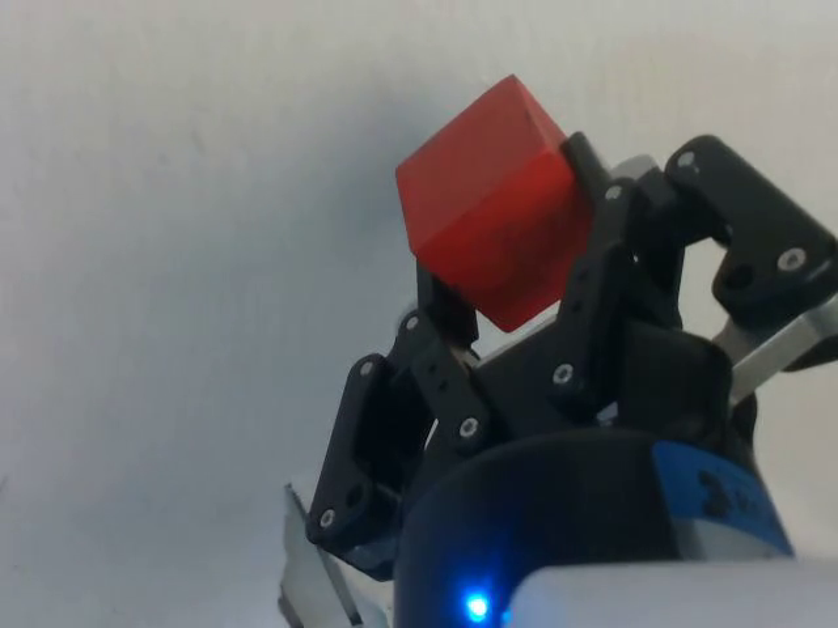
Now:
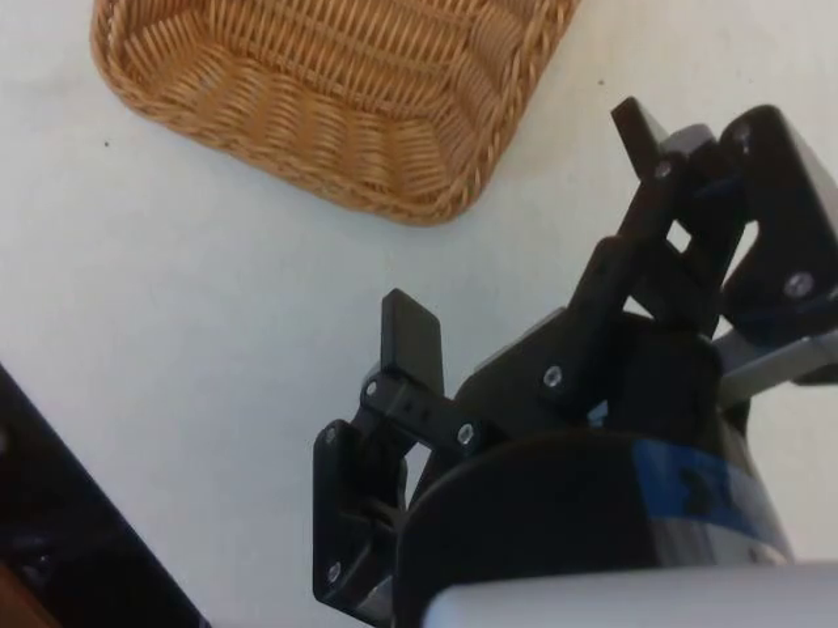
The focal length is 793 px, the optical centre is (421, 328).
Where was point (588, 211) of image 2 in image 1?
out of view
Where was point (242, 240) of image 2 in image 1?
out of view
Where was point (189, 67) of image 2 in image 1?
out of view
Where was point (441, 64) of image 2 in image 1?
out of view
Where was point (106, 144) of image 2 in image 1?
out of view
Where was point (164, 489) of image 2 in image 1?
out of view
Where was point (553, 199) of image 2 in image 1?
out of view
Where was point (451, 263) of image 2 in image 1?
out of view
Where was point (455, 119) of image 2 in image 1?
out of view
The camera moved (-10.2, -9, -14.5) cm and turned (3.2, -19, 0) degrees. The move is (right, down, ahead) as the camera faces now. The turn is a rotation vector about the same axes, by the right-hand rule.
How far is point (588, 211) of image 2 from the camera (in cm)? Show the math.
Same point in image 1: out of view, so can't triangulate
Depth by eye ≈ 44.6 cm
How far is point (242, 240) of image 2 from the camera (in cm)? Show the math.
Same point in image 1: out of view, so can't triangulate
Depth by eye ≈ 48.4 cm
